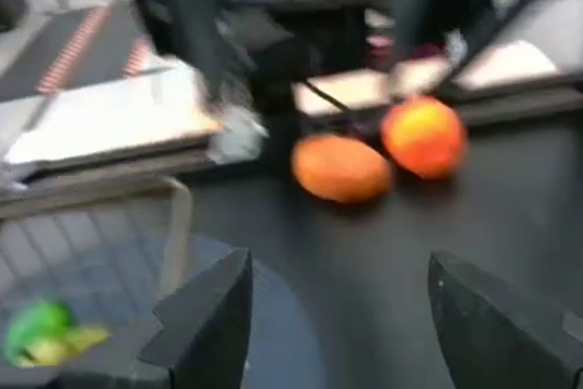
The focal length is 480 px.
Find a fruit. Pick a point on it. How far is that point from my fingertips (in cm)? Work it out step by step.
Where the fingertips would meet: pixel (343, 270), depth ≈ 11.0 cm
Fruit: pixel (342, 169), depth ≈ 45.6 cm
Forward = object depth − fingertip depth = 45.6 − 11.0 = 34.6 cm
Right of the fingertips ≈ 3.2 cm
Down from the fingertips ≈ -3.5 cm
Straight-line distance = √(forward² + right² + down²) = √(34.6² + 3.2² + (-3.5)²) = 34.9 cm
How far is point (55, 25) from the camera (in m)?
3.298
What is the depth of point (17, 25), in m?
3.411
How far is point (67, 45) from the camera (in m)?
3.000
